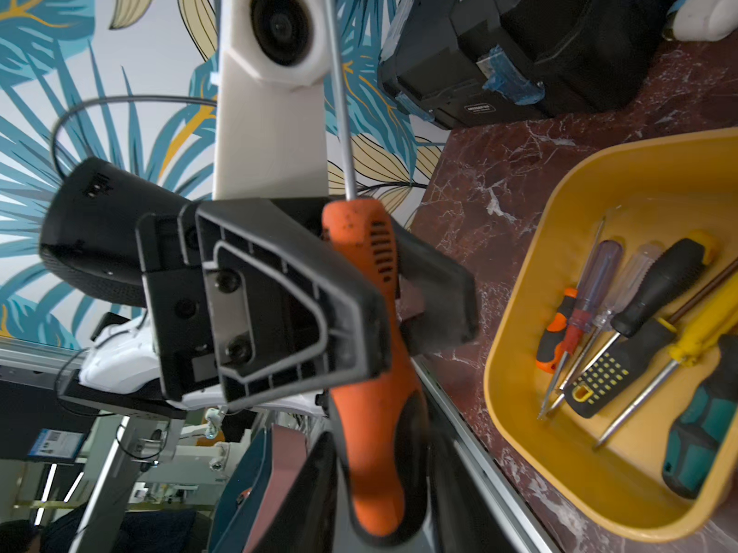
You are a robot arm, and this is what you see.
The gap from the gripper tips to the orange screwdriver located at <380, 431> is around 3.0cm.
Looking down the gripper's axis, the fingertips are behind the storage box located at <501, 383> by 16.1cm.
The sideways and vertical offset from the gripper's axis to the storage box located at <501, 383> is 11.0cm to the right and 13.4cm down.
